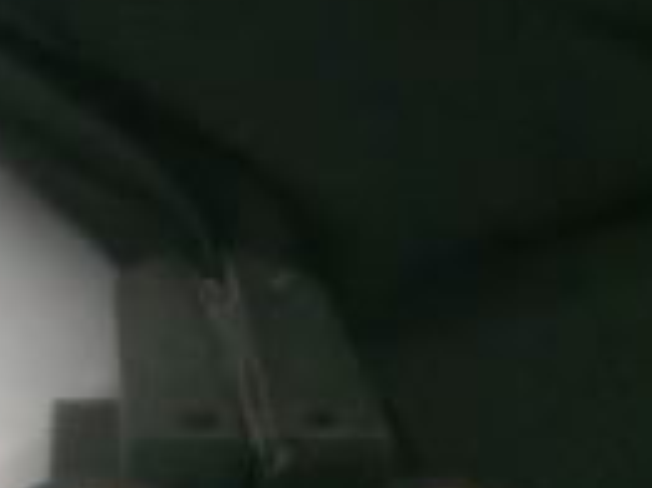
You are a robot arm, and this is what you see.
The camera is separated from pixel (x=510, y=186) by 179 millimeters.
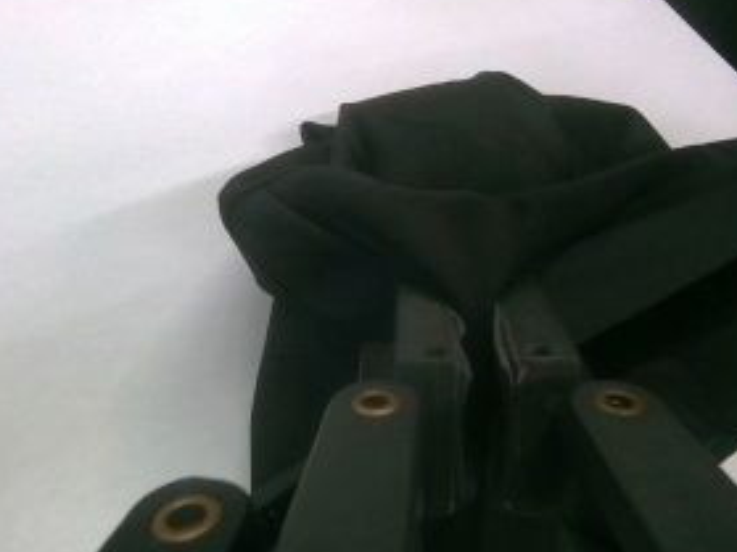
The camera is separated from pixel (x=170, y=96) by 238 millimeters.
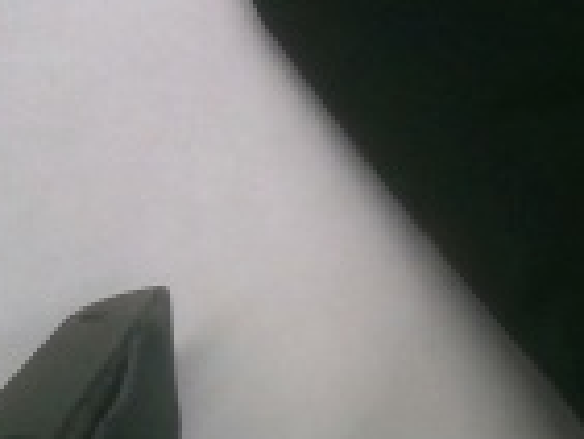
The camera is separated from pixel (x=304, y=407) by 114 millimeters.
